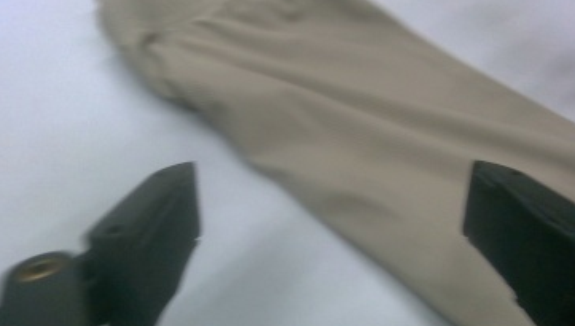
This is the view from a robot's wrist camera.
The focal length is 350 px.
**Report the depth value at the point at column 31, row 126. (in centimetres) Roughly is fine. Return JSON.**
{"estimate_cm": 17}

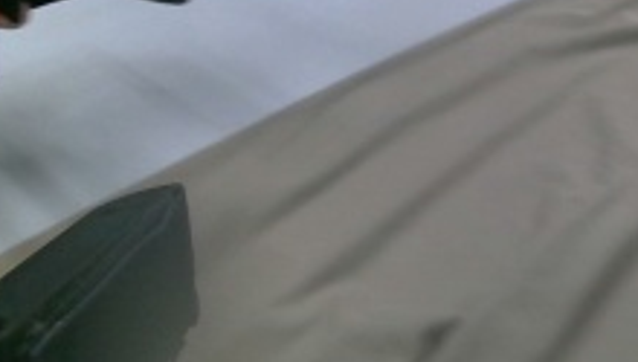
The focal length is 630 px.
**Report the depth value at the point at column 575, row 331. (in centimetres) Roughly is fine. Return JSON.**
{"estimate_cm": 21}

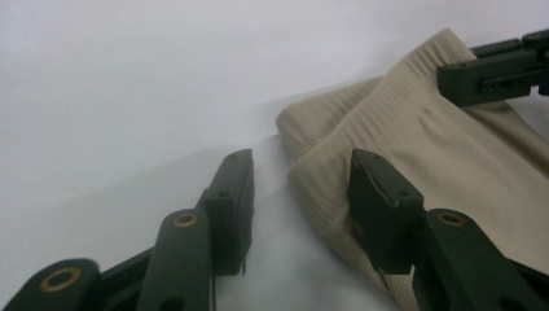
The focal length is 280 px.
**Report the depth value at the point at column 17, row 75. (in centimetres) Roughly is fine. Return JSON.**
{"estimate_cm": 11}

